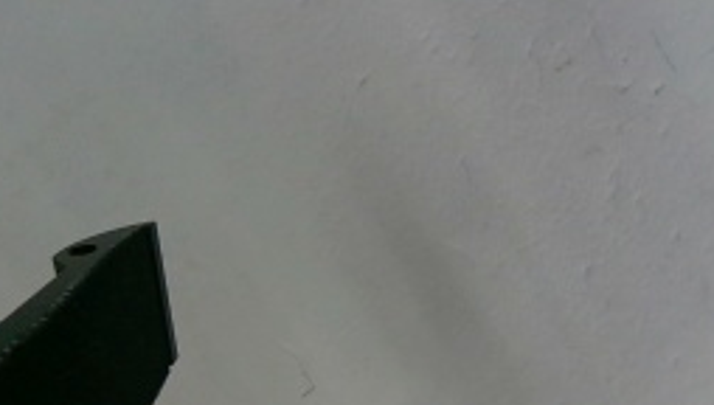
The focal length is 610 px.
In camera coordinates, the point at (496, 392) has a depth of 191 mm.
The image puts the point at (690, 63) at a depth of 182 mm.
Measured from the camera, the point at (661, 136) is 184 mm away.
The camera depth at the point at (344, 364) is 192 mm.
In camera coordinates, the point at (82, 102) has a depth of 190 mm.
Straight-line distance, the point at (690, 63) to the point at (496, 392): 118 mm.
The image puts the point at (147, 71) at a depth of 189 mm.
